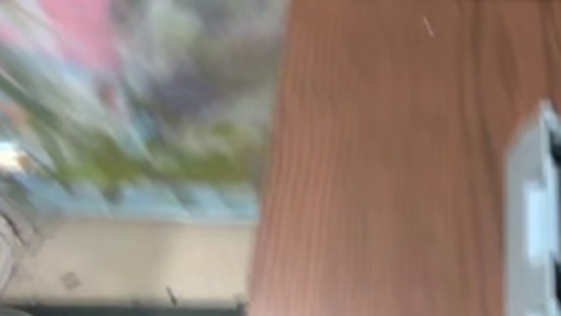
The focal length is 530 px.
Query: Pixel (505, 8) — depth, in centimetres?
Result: 50.5
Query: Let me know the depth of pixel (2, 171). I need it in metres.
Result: 1.246
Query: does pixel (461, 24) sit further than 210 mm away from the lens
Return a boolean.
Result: True
